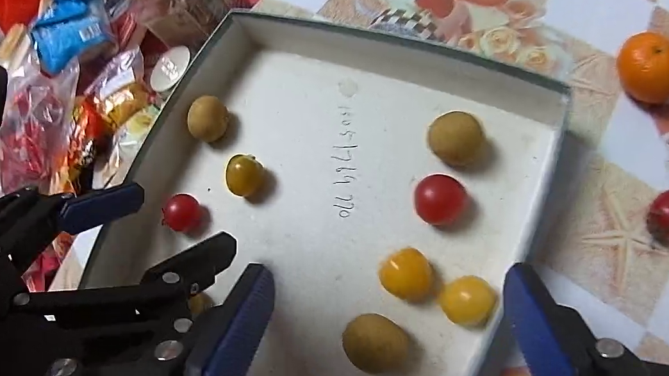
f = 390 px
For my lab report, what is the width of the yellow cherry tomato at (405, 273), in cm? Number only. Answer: 2.1
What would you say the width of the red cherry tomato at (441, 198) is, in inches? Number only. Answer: 0.9
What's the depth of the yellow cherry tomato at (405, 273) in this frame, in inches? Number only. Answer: 6.3
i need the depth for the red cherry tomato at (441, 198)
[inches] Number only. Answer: 6.6
